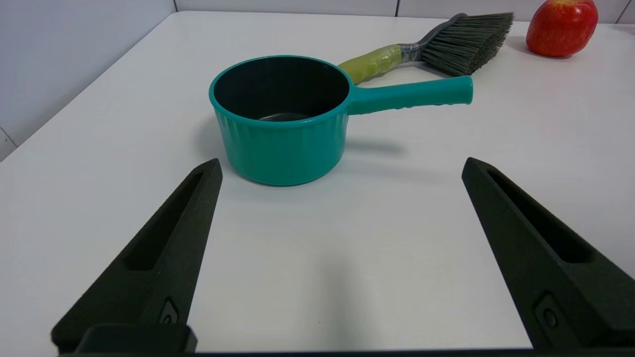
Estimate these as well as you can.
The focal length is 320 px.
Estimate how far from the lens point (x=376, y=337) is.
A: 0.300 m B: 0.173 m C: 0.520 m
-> B
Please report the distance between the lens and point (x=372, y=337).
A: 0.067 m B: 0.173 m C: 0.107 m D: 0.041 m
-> B
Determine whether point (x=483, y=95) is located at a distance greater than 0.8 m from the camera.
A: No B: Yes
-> A
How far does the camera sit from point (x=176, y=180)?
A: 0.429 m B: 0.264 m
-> B
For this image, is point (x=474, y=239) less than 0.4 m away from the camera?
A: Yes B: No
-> A
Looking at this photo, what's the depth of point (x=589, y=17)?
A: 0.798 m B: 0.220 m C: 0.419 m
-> C
